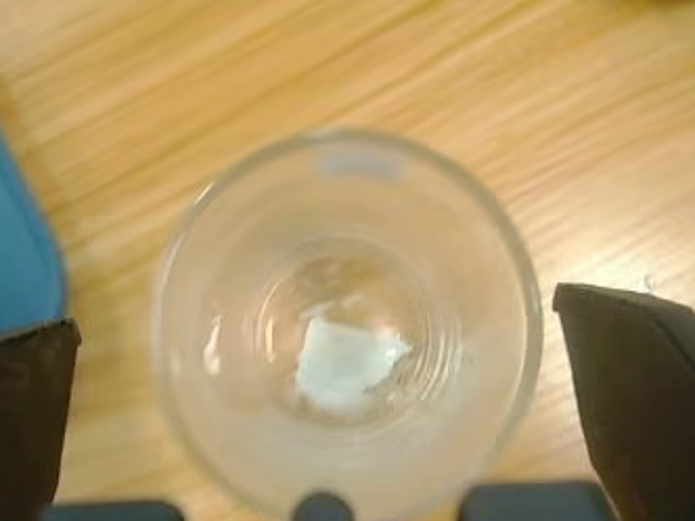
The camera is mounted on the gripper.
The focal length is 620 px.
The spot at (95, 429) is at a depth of 188 mm.
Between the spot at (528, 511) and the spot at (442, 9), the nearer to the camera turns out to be the spot at (528, 511).
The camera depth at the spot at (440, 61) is 205 mm.
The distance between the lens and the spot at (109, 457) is 187 mm.
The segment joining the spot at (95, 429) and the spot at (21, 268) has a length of 56 mm.
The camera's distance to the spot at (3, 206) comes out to 195 mm.
